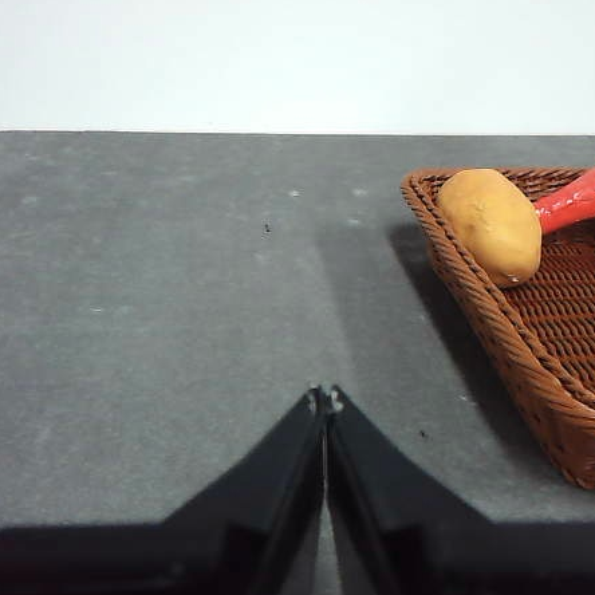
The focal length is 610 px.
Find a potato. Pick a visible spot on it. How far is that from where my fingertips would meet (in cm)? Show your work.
Where the fingertips would meet: at (324, 406), depth ≈ 13.3 cm
Potato: at (492, 216), depth ≈ 38.5 cm
Ahead = object depth − fingertip depth = 38.5 − 13.3 = 25.2 cm
Right of the fingertips ≈ 10.6 cm
Down from the fingertips ≈ -6.9 cm
Total distance = √(ahead² + right² + down²) = √(25.2² + 10.6² + (-6.9)²) = 28.2 cm
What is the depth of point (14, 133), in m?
0.695
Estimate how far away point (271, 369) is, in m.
0.346
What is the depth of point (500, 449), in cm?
30.0
